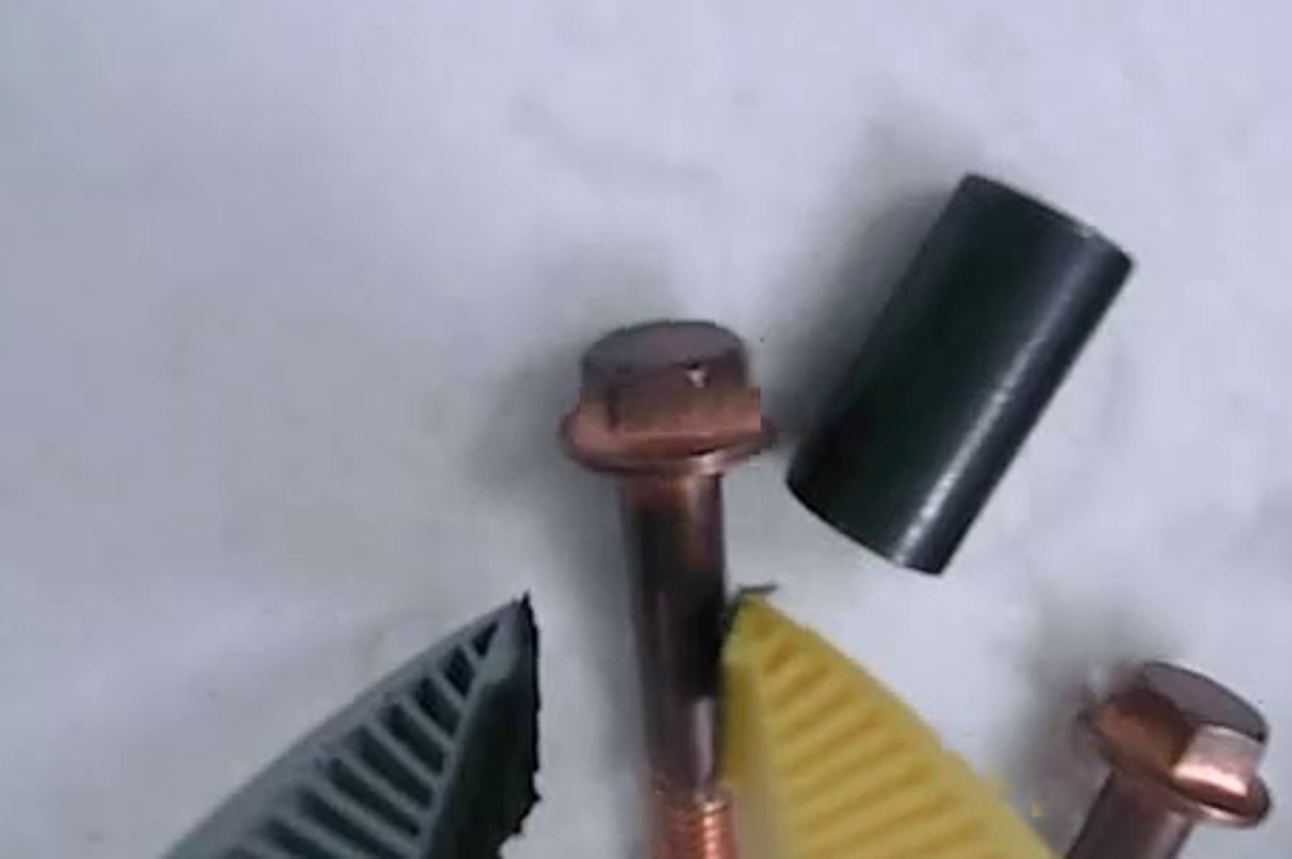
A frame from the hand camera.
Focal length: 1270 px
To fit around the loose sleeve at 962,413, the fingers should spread 2 cm.
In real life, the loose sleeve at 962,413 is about 4 cm long.
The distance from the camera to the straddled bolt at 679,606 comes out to 14 cm.
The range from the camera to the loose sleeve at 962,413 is 13 cm.
